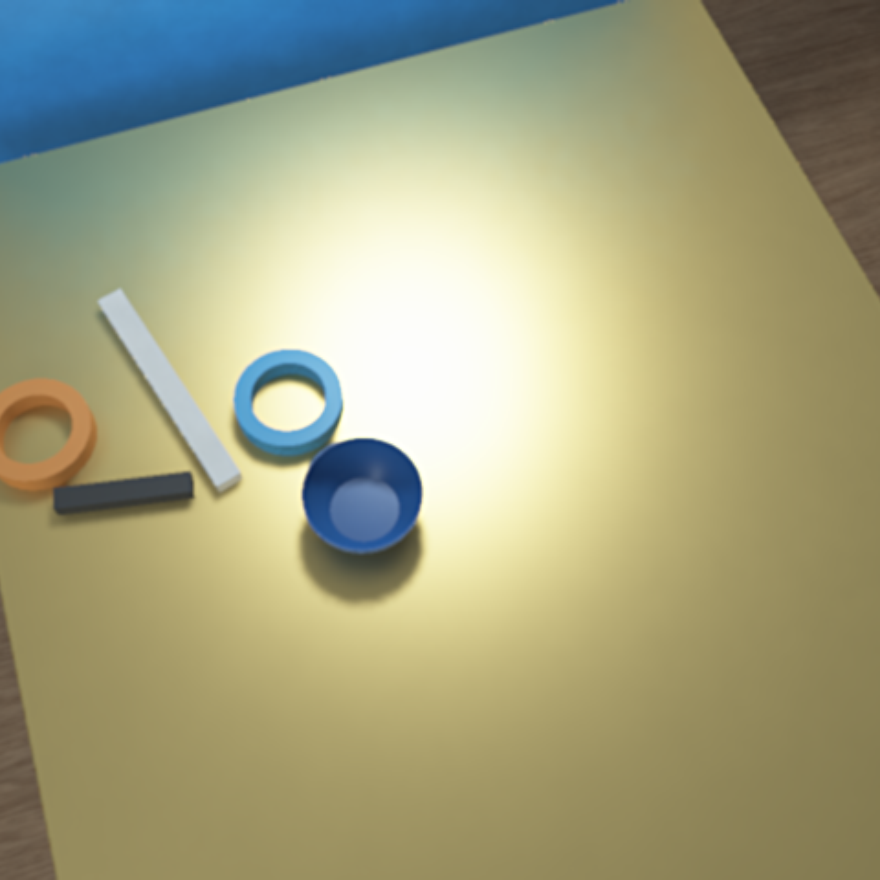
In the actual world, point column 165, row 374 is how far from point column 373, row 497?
25.1 centimetres

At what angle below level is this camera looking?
65°

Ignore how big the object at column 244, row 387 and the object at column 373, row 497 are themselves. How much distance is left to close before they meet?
2.8 centimetres

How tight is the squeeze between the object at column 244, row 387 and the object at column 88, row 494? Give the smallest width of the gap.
6.7 centimetres

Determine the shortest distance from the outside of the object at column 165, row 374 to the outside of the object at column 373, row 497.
7.2 centimetres

